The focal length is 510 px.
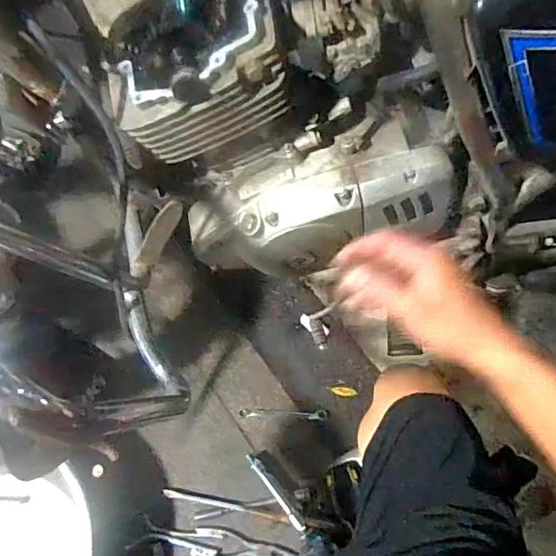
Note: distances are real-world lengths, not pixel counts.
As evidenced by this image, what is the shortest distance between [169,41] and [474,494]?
1.807ft

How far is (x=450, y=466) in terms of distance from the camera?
585 mm

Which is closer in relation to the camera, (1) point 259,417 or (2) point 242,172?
(2) point 242,172

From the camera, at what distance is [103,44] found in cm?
48.9

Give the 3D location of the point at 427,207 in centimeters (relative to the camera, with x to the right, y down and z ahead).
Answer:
(17.0, -7.9, 58.6)

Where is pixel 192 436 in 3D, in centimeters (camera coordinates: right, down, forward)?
(-15.0, 27.9, 88.1)

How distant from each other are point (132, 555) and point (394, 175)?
2.300 feet

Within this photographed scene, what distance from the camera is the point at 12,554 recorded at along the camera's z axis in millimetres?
839

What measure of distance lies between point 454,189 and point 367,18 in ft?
0.695

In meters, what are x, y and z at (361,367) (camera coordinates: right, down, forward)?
(0.157, 0.168, 0.950)

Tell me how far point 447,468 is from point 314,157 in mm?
389

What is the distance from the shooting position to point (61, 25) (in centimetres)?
46.1

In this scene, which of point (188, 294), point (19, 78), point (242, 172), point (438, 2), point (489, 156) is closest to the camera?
point (438, 2)

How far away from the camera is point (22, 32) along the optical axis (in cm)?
43.2

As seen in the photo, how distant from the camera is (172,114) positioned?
0.460 metres

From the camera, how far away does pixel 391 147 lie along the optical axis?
21.66 inches

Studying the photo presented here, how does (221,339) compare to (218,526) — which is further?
(221,339)

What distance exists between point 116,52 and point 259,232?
0.709 ft

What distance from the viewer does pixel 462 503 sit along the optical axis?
55.0 centimetres

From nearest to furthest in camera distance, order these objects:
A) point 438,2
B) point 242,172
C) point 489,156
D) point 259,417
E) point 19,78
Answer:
1. point 438,2
2. point 19,78
3. point 489,156
4. point 242,172
5. point 259,417

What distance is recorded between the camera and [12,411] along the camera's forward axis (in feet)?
0.931

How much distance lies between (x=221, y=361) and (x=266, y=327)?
0.359 ft
